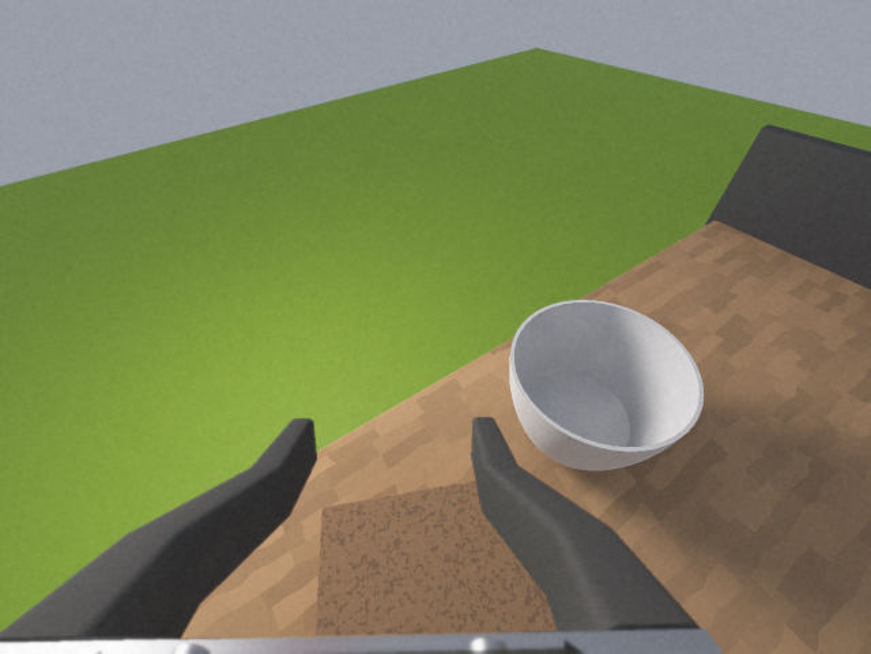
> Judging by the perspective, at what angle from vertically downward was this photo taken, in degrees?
approx. 41°
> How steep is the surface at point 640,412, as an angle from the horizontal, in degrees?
approx. 71°
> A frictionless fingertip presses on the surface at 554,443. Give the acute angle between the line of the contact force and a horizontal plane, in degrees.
approx. 8°
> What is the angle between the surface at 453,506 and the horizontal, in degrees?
approx. 0°
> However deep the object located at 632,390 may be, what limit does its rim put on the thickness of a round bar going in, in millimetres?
approx. 156 mm
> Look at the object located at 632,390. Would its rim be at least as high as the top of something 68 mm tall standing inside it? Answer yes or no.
yes
